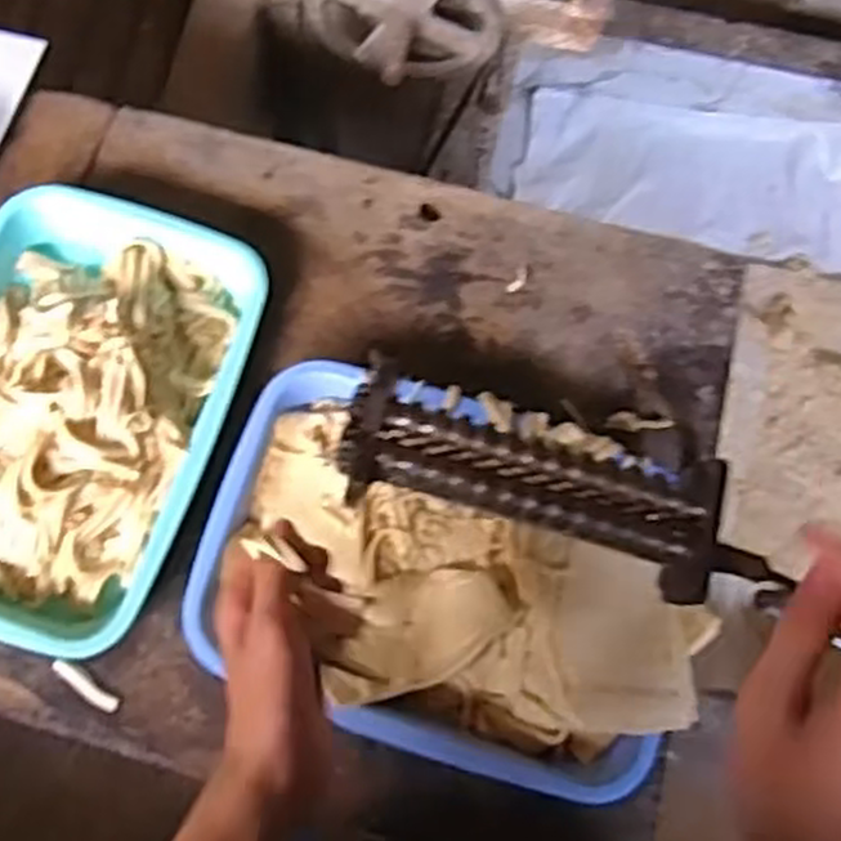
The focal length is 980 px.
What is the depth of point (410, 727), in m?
0.60
